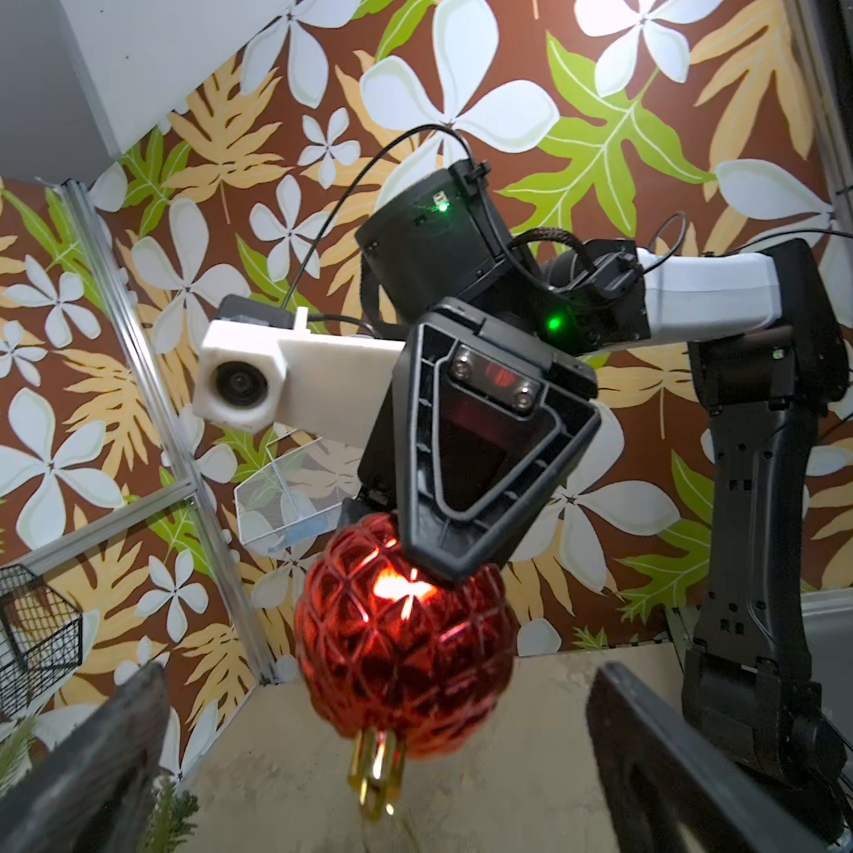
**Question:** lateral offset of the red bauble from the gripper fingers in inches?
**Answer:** 0.2 inches to the right

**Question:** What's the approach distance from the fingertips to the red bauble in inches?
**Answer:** 0.2 inches

